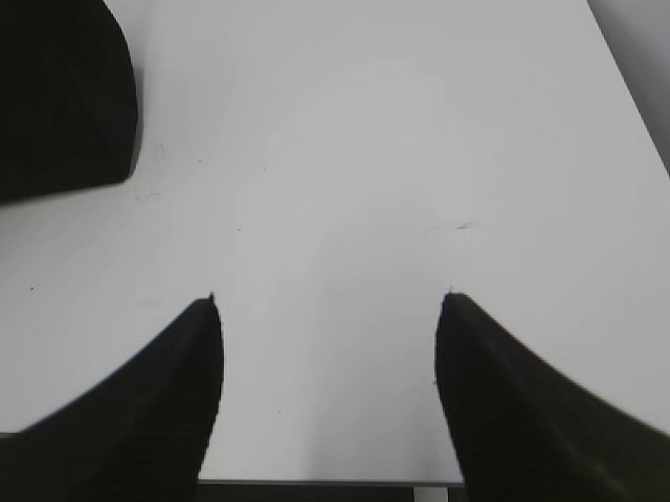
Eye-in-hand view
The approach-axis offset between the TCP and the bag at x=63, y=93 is 28.3 centimeters.
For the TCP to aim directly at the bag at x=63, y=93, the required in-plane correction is 18.6 centimeters to the left and 1.0 centimeters up.
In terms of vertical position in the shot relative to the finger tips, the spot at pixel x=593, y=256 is further up.
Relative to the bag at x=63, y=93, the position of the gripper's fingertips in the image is lower.
